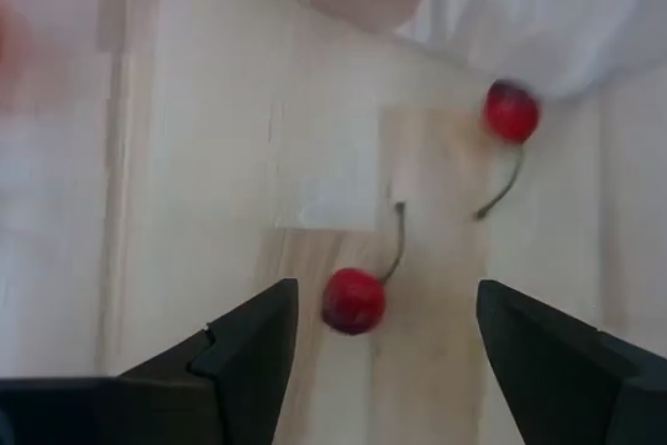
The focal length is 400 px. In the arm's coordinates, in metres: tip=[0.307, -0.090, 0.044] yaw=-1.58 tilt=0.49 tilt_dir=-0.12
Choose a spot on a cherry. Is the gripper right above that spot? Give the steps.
Cherry: pixel (355, 298)
Where the gripper would land: (379, 294)
Error right in the image ≈ -0.008 m
Error up in the image ≈ -0.002 m
Image right, in the arm's axes = (cos(yaw), sin(yaw)) = (cos(-1.58), sin(-1.58)) = (-0.009, -1.000)
Image up, in the arm's axes = (-sin(yaw), cos(yaw)) = (1.000, -0.009)
Move = error right × image right + error up × image up = -0.008 × (-0.009, -1.000) + (-0.002) × (1.000, -0.009) = (-0.002, 0.008) m
Goal = tip + move = (0.307, -0.090) + (-0.002, 0.008) = (0.305, -0.082) m
Distance to move = √((-0.002)² + 0.008²) = 0.008 m
Lined up (within 0.02 m)? 0.008 < 0.02, so yes
